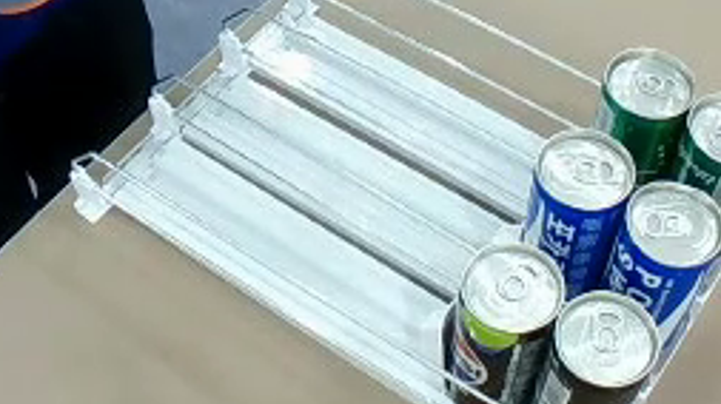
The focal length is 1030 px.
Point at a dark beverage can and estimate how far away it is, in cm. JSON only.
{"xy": [511, 294], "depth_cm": 49.5}
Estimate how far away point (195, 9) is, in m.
2.05
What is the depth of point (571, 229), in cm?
51.6
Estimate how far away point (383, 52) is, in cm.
74.0
